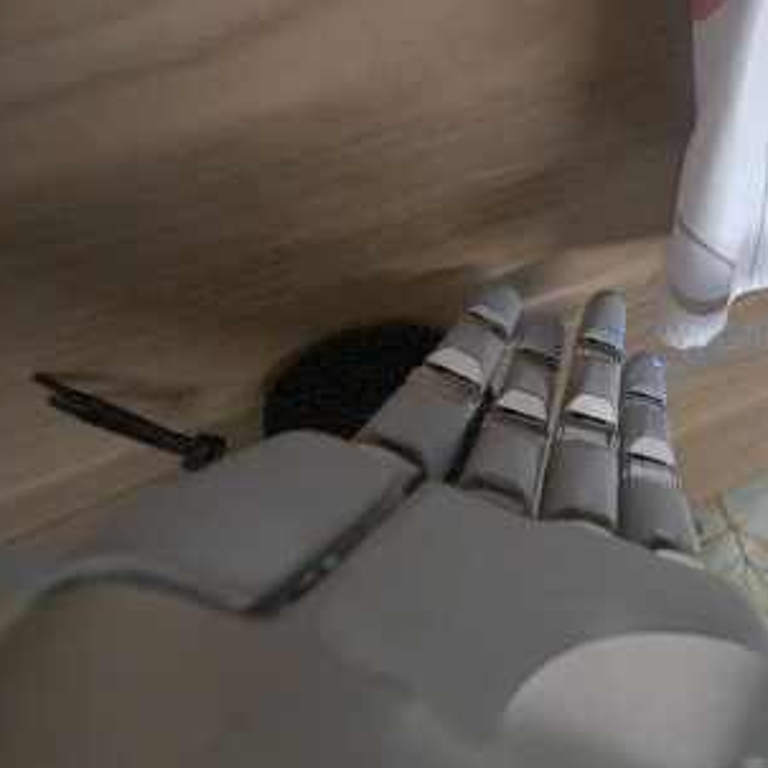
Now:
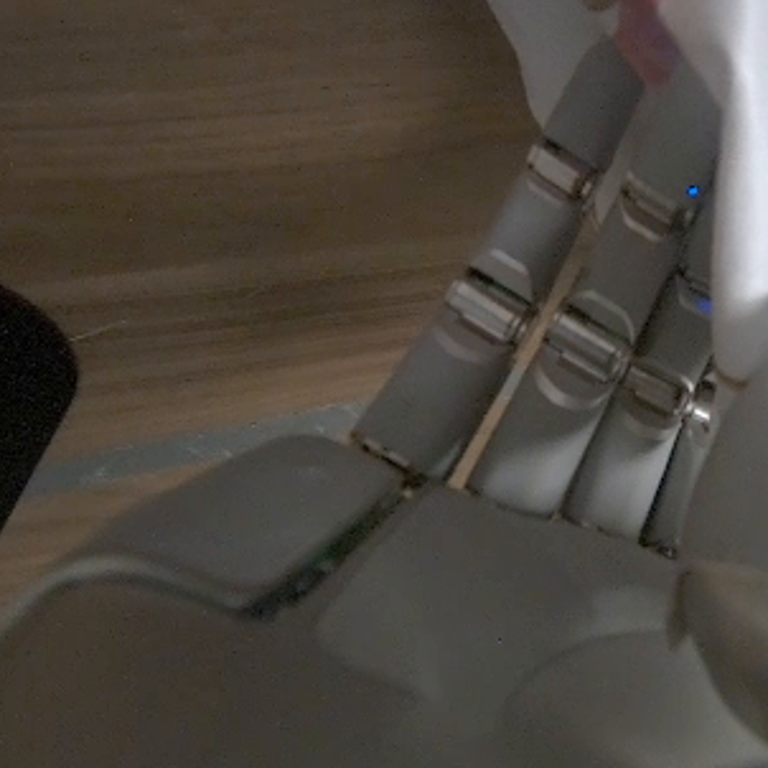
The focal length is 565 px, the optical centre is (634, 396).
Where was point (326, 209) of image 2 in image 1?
hidden
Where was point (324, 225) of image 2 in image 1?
hidden
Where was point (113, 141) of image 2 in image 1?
[584, 181]
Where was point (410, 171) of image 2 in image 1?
out of view
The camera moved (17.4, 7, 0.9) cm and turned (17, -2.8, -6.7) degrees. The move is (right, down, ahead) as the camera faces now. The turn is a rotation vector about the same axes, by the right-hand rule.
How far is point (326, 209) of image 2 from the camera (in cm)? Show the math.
Match in image 1: hidden, so can't triangulate
Depth by eye ~ 22.4 cm
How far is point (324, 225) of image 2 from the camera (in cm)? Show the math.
Match in image 1: hidden, so can't triangulate
Depth by eye ~ 22.7 cm
